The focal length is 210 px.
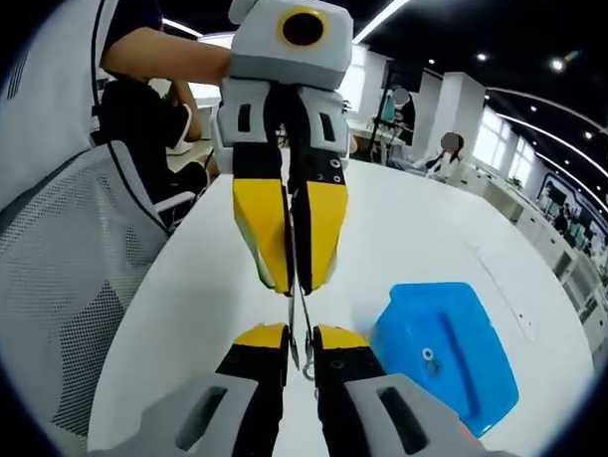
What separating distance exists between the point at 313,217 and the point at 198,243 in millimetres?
228

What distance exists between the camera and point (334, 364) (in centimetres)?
6.8

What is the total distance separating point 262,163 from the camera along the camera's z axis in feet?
0.297

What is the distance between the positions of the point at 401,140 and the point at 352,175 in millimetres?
1968

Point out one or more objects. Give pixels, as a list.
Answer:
- tweezers (306, 317)

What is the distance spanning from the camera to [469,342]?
0.159 metres

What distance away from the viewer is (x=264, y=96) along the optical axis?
108 millimetres

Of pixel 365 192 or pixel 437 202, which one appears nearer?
pixel 365 192

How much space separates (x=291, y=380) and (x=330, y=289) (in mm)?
117

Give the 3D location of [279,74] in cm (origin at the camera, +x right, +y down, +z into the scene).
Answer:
(-1.6, -9.9, 10.8)

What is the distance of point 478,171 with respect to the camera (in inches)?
87.28

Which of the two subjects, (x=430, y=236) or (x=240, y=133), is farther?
(x=430, y=236)

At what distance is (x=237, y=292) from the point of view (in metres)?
0.211

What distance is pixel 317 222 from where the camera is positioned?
89mm

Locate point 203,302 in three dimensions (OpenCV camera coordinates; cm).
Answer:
(-10.4, 7.6, 19.1)

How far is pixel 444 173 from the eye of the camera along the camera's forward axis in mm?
1798

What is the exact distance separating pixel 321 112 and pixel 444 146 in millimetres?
2363

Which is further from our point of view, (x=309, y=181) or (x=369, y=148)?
(x=369, y=148)
